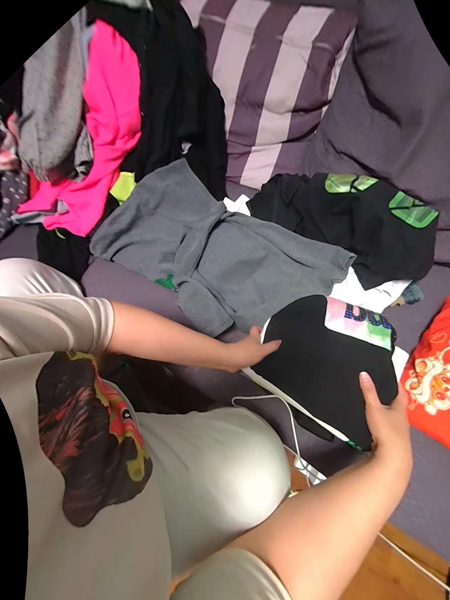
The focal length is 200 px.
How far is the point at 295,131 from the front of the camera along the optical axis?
0.589 metres

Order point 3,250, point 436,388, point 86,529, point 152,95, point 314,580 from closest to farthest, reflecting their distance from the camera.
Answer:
point 86,529 → point 314,580 → point 436,388 → point 152,95 → point 3,250

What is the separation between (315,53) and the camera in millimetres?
499

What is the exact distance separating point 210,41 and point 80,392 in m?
0.838

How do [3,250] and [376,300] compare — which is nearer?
[376,300]

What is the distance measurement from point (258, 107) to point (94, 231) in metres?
0.607

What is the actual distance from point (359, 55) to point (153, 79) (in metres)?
0.483

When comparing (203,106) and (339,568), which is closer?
(339,568)

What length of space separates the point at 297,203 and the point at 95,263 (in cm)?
63.9

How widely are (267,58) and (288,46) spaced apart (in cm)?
5.4

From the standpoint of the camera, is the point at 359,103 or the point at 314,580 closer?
the point at 314,580

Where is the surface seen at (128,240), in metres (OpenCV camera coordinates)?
(-0.290, -0.179, 0.600)

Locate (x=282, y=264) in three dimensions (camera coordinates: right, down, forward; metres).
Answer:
(0.166, -0.105, 0.582)

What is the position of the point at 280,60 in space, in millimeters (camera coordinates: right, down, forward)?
(145, -630, 524)

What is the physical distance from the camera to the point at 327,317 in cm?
40.8

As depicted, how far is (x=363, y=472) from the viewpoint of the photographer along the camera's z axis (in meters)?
0.296

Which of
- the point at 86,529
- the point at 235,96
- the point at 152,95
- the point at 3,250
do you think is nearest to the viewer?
the point at 86,529

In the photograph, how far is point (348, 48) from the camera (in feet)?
1.569

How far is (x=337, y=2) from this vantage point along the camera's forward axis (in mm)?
483

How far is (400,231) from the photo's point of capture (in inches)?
17.73

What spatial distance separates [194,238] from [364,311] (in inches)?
18.54

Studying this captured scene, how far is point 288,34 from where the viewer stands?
50.6 centimetres

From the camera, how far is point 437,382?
40.7 cm
